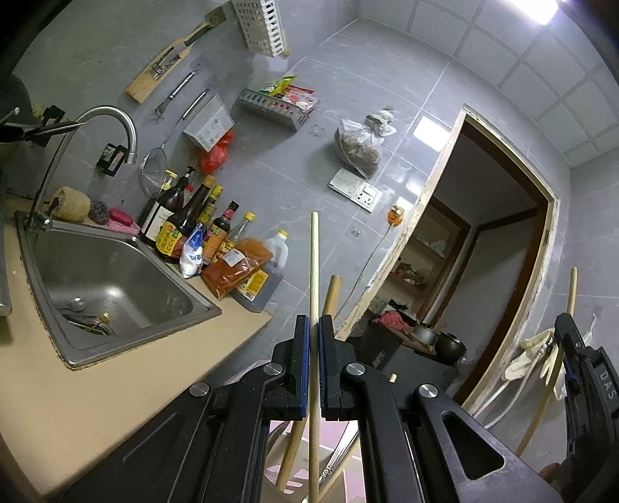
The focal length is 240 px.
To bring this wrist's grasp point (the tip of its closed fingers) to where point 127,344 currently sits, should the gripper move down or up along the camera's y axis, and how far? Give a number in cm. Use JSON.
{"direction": "down", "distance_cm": 7.0}

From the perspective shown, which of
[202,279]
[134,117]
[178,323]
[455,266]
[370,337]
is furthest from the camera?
[455,266]

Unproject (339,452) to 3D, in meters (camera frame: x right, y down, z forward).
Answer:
(0.019, 0.130, 0.122)

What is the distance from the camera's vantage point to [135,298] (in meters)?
0.492

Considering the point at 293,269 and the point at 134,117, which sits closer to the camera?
the point at 134,117

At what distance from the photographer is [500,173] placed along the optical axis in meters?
1.189

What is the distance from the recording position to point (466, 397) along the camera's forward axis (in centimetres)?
76.7

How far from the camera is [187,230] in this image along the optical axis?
0.575 m

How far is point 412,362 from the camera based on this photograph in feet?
3.557

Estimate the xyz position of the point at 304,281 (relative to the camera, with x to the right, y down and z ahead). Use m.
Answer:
(-0.020, 0.067, 0.766)

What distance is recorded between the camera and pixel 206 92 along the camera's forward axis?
0.548 metres

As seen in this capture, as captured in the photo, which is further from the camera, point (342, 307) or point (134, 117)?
point (342, 307)

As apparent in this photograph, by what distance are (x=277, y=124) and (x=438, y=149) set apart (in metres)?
0.633

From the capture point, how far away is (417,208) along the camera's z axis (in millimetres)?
767

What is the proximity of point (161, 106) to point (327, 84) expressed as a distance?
668 millimetres

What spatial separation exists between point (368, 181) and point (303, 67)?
637 millimetres

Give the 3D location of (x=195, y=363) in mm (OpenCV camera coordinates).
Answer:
(-172, 152, 299)

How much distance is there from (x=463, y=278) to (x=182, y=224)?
6.609ft

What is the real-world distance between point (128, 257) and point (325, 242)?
60.0 cm

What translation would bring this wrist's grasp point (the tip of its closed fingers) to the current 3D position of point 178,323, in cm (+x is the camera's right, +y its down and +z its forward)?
(-23.2, 7.4, 22.8)

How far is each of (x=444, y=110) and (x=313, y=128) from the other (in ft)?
1.992

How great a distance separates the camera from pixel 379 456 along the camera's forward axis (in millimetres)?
42

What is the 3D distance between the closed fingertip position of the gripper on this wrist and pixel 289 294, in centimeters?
64.3

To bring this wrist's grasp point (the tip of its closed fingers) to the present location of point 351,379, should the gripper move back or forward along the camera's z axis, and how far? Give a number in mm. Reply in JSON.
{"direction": "back", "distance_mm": 56}

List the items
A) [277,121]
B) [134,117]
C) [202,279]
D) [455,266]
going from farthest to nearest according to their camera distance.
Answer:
[455,266] → [277,121] → [202,279] → [134,117]

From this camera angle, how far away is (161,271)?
508 mm
